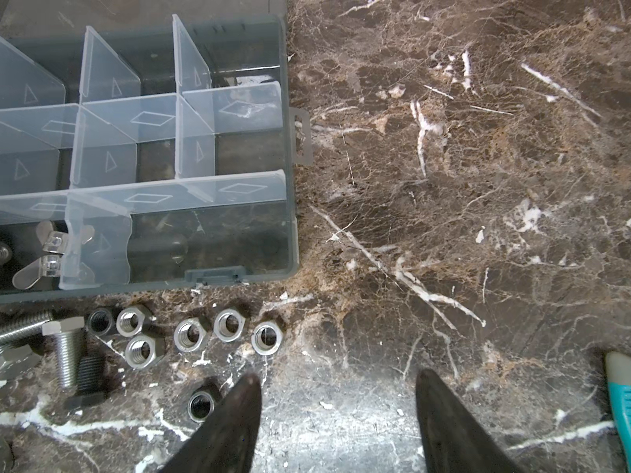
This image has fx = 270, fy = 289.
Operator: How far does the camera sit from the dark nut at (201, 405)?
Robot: It's about 204 mm away.
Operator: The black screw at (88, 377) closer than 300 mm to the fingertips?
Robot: Yep.
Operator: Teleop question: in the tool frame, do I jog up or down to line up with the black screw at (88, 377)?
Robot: It's down.
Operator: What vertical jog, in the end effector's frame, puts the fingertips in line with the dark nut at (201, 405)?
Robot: Move the gripper 114 mm down.
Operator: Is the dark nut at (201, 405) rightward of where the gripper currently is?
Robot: Nope.
